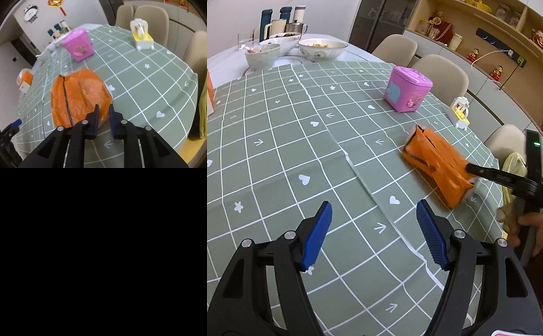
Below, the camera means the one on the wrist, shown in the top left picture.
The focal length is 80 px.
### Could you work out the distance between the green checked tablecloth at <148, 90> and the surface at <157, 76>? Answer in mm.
roughly 40 mm

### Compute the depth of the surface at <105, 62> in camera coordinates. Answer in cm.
roughly 20.9 cm

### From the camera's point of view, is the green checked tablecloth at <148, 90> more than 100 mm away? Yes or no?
yes

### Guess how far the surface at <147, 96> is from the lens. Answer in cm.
roughly 12.8 cm

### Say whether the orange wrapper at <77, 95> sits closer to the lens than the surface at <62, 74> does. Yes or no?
yes

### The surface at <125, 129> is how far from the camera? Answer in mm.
roughly 70 mm

